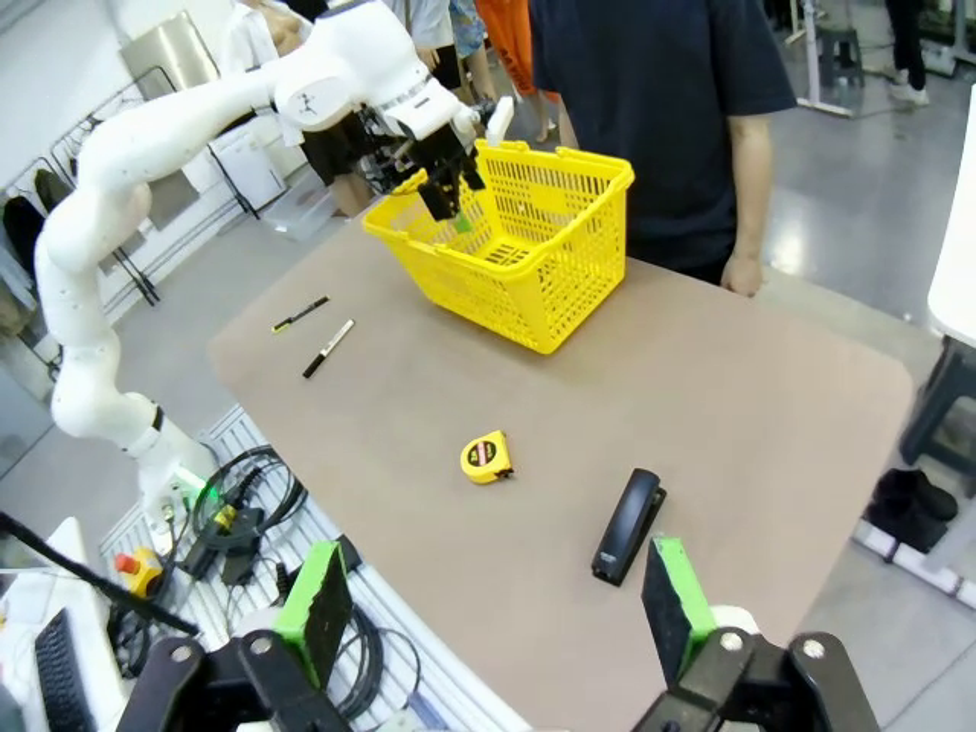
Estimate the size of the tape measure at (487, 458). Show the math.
Real size: about 6.2 cm
Edge pixels: (461, 467), (509, 451)
Apparent size = sqrt((509 - 461)^2 + (467 - 451)^2) = 51 px
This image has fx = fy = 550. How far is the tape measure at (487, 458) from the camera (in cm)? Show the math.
Distance from the camera = focal length * real size / apparent size = 550 * 6.2 / 51 = 66.9 cm
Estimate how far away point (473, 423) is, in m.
0.735
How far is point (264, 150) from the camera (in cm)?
375.3
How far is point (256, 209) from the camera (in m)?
3.887
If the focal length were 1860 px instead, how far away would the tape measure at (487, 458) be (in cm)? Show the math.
Distance from the camera = focal length * real size / apparent size = 1860 * 6.2 / 51 = 226.1 cm
